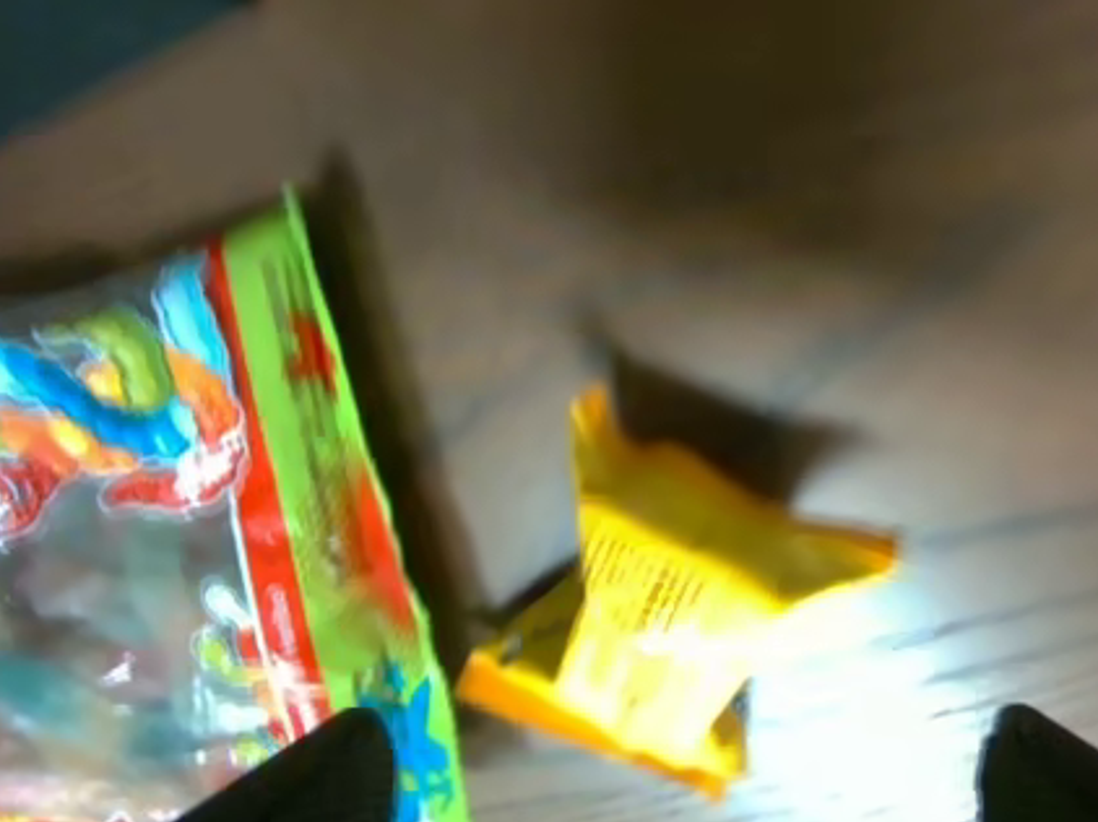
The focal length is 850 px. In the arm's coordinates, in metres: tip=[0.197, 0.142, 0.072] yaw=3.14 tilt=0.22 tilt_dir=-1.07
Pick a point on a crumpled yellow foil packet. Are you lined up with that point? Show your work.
Crumpled yellow foil packet: at (672, 625)
Where the gripper would land: (709, 600)
Error right in the picture ~ -0.007 m
Error up in the picture ~ -0.006 m
Picture right, in the arm's axes = (cos(yaw), sin(yaw)) = (cos(3.14), sin(3.14)) = (-1.000, 0.002)
Picture up, in the arm's axes = (-sin(yaw), cos(yaw)) = (-0.002, -1.000)
Move = error right * picture right + error up * picture up = -0.007 * (-1.000, 0.002) + (-0.006) * (-0.002, -1.000) = (0.007, 0.006) m
New position = tip + move = (0.197, 0.142) + (0.007, 0.006) = (0.204, 0.148) m
Length of the move = sqrt(0.007**2 + 0.006**2) = 0.009 m
Lined up (within 0.02 m)? 0.009 < 0.02, so yes
